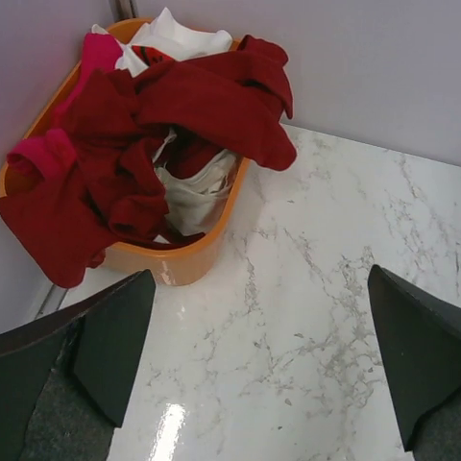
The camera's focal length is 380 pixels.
Along the tool's pointing axis, how far past the tip is the red cloth near (108, 201)? Report lengths in cm. Return JSON.
=> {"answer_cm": 20.5}
How far do the arm's fingertips sit from the bare marble near (261, 369)? Report lengths in cm. Return JSON.
=> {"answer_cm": 41.1}
The red cloth near (108, 201): left or right of the hand? Return JSON.
=> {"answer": "left"}
